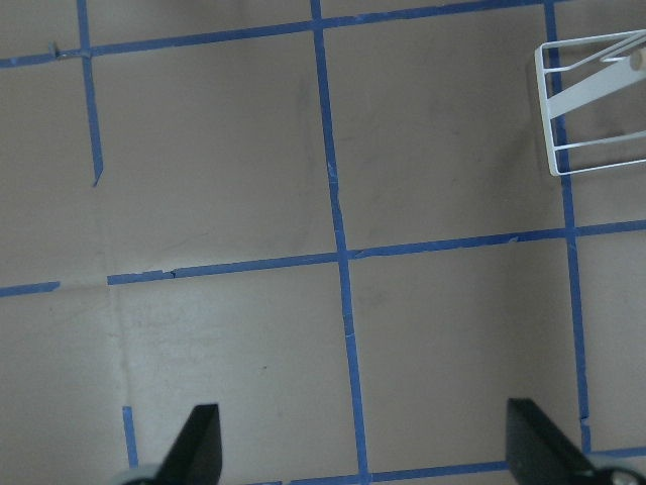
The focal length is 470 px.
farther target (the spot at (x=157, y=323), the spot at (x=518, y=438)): spot at (x=157, y=323)
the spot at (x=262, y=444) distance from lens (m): 0.500
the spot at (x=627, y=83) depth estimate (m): 0.345
